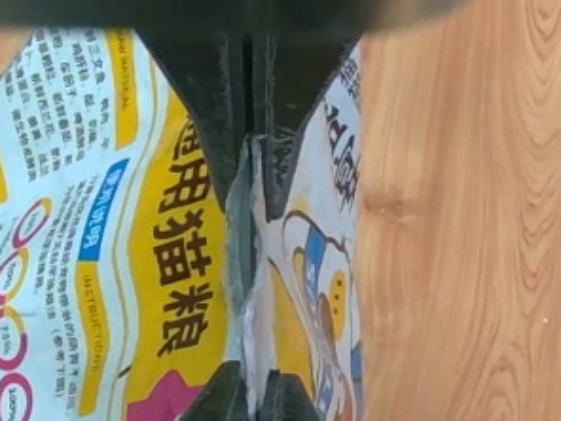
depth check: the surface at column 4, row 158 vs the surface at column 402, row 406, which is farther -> I'd go with the surface at column 402, row 406.
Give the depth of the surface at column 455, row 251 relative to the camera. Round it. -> Close to 0.48 m.
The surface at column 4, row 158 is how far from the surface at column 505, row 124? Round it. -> 0.36 m or so.
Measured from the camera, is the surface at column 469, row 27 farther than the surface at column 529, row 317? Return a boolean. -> true
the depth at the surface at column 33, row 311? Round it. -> Estimated at 0.22 m.
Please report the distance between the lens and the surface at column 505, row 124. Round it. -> The depth is 0.53 m.
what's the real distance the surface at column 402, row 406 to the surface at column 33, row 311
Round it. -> About 0.27 m.
